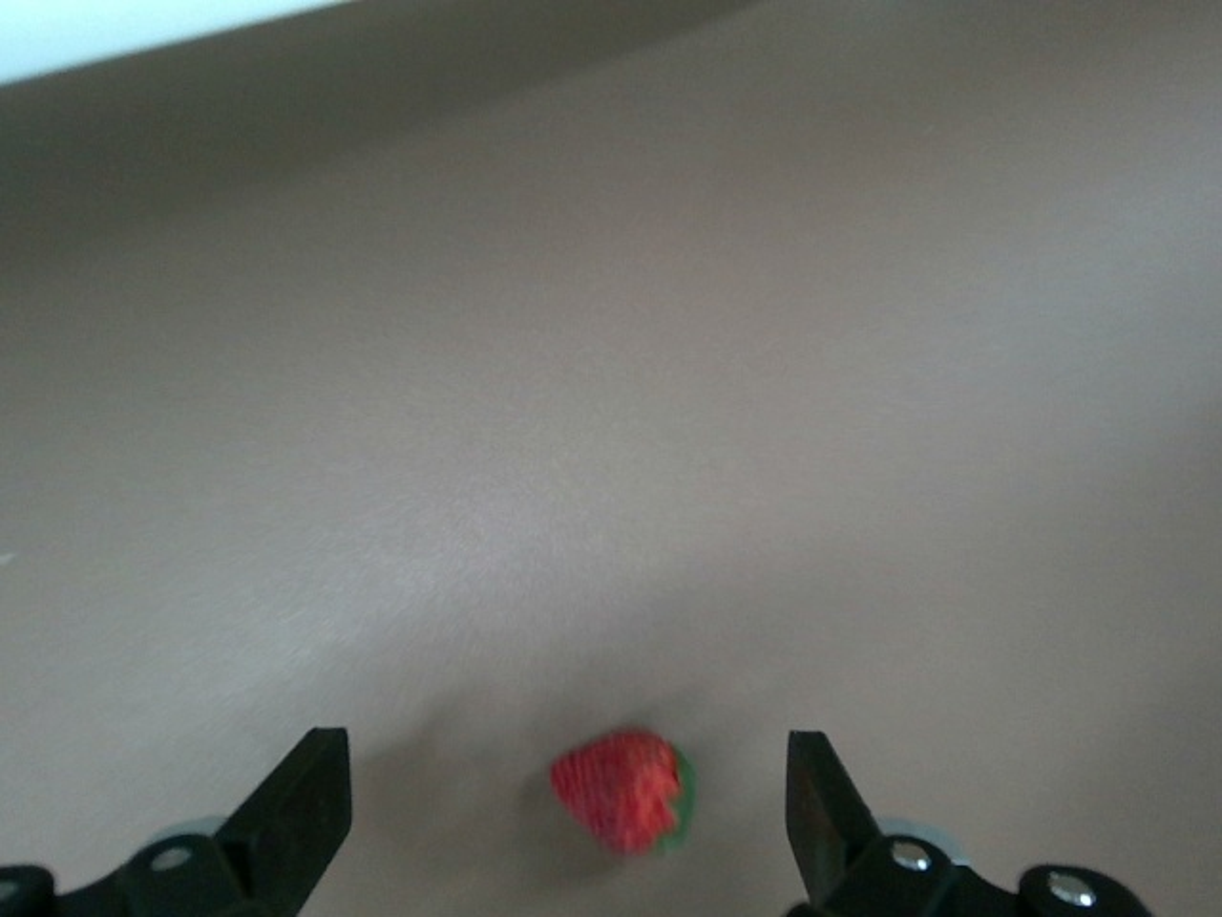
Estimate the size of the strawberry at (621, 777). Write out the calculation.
Real span ≈ 3.3 cm
Opposite edges: (602, 736), (655, 848)
Apparent span = √((655 − 602)² + (848 − 736)²) = 124 px
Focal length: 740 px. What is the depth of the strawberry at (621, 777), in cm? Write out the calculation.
Depth = focal length × real span / apparent span = 740 × 3.3 / 124 = 19.7 cm
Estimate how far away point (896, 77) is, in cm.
30.0
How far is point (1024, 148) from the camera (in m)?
0.305
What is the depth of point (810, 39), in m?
0.297
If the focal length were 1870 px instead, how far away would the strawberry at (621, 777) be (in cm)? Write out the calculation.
Depth = focal length × real span / apparent span = 1870 × 3.3 / 124 = 49.8 cm
